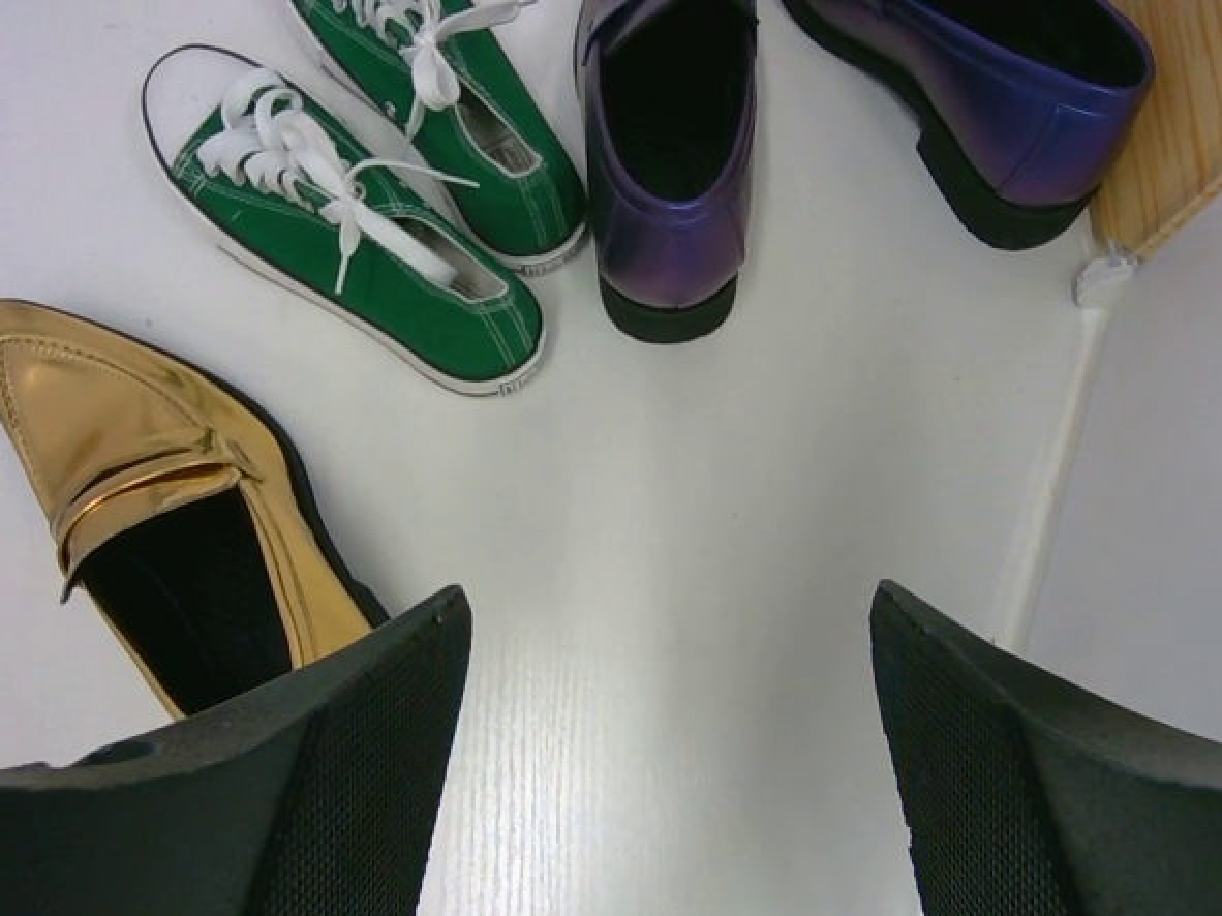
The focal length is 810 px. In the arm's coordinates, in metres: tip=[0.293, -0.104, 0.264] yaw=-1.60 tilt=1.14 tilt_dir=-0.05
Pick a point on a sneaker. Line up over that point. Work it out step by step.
Sneaker: at (315, 211)
Going straight down, the gripper lands at: (653, 672)
Gap right in the picture ≈ -0.161 m
Gap up in the picture ≈ 0.209 m
Picture right, in the arm's axes = (cos(yaw), sin(yaw)) = (cos(-1.60), sin(-1.60)) = (-0.029, -1.000)
Picture up, in the arm's axes = (-sin(yaw), cos(yaw)) = (1.000, -0.029)
Move = gap right · picture right + gap up · picture up = -0.161 · (-0.029, -1.000) + 0.209 · (1.000, -0.029) = (0.214, 0.155) m
New position = tip + move = (0.293, -0.104) + (0.214, 0.155) = (0.507, 0.051) m
Distance to move = √(0.214² + 0.155²) = 0.264 m
Lined up before moving (within 0.02 m)? 0.264 ≥ 0.02, so no
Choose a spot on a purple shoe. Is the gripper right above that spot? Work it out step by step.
Purple shoe: at (664, 67)
Going straight down, the gripper lands at: (653, 672)
Gap right in the picture ≈ 0.004 m
Gap up in the picture ≈ 0.280 m
Picture right, in the arm's axes = (cos(yaw), sin(yaw)) = (cos(-1.60), sin(-1.60)) = (-0.029, -1.000)
Picture up, in the arm's axes = (-sin(yaw), cos(yaw)) = (1.000, -0.029)
Move = gap right · picture right + gap up · picture up = 0.004 · (-0.029, -1.000) + 0.280 · (1.000, -0.029) = (0.280, -0.012) m
New position = tip + move = (0.293, -0.104) + (0.280, -0.012) = (0.573, -0.116) m
Distance to move = √(0.280² + (-0.012)²) = 0.280 m
Lined up (within 0.02 m)? 0.280 ≥ 0.02, so no
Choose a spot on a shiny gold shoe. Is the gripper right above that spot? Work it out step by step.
Shiny gold shoe: at (172, 486)
Going straight down, the gripper lands at: (653, 672)
Gap right in the picture ≈ -0.199 m
Gap up in the picture ≈ 0.071 m
Picture right, in the arm's axes = (cos(yaw), sin(yaw)) = (cos(-1.60), sin(-1.60)) = (-0.029, -1.000)
Picture up, in the arm's axes = (-sin(yaw), cos(yaw)) = (1.000, -0.029)
Move = gap right · picture right + gap up · picture up = -0.199 · (-0.029, -1.000) + 0.071 · (1.000, -0.029) = (0.077, 0.197) m
New position = tip + move = (0.293, -0.104) + (0.077, 0.197) = (0.370, 0.093) m
Distance to move = √(0.077² + 0.197²) = 0.212 m
Lined up (within 0.02 m)? 0.212 ≥ 0.02, so no
